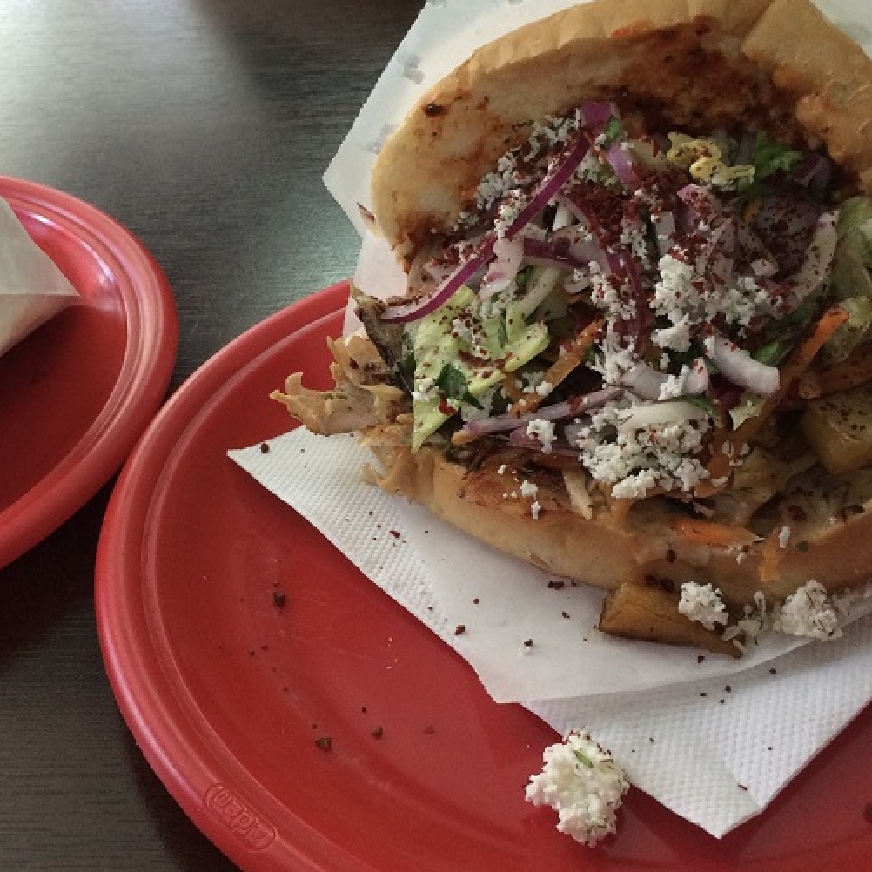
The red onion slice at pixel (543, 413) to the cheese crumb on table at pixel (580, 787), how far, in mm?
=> roughly 82 mm
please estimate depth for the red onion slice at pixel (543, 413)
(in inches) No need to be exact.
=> The depth is 13 in.
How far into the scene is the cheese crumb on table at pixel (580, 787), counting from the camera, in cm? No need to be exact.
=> Estimated at 29 cm.
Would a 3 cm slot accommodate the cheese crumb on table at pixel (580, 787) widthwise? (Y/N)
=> Y
